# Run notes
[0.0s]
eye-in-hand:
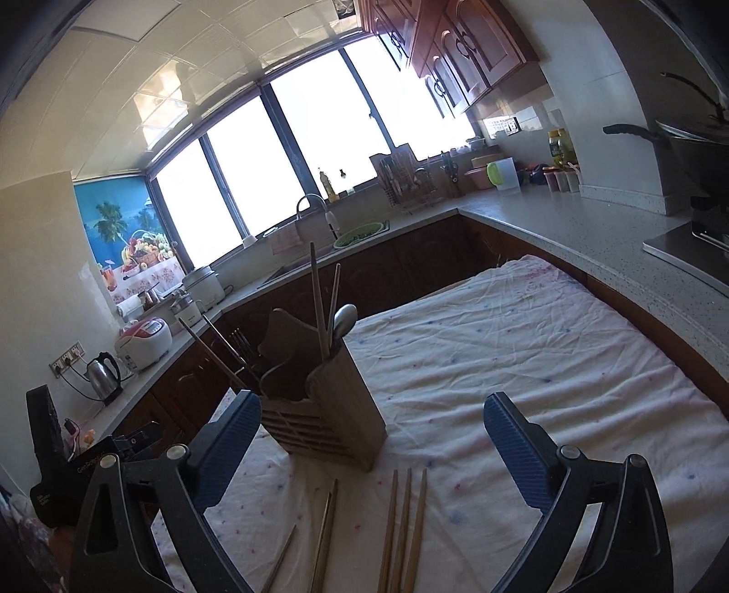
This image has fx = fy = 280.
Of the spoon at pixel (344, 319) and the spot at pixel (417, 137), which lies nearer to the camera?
The spoon at pixel (344, 319)
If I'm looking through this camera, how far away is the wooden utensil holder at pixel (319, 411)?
9.7 inches
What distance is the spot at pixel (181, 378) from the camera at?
42.4 inches
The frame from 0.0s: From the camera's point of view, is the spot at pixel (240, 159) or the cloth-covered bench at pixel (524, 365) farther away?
The spot at pixel (240, 159)
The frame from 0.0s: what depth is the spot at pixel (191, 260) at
85.2 inches
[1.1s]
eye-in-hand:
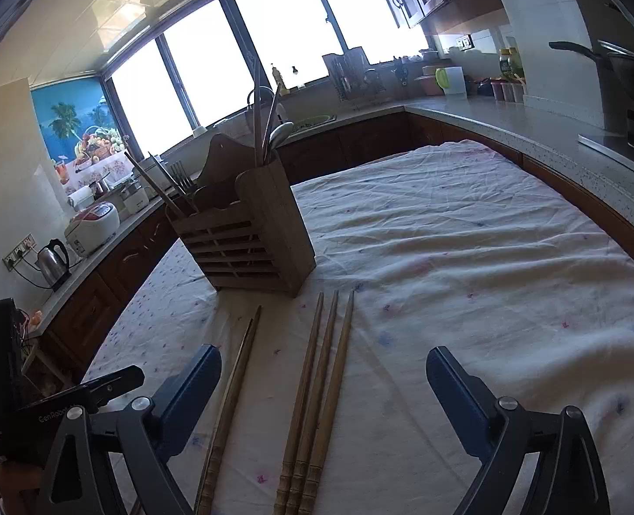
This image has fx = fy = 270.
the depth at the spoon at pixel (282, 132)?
9.7 inches
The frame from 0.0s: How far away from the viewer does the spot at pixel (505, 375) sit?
12.6 inches
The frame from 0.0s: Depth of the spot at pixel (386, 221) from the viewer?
65.6 inches
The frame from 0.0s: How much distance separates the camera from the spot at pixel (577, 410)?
8.6 inches
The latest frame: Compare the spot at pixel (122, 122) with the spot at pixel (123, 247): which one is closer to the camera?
The spot at pixel (123, 247)
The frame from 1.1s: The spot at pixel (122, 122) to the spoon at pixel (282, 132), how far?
102.5 inches
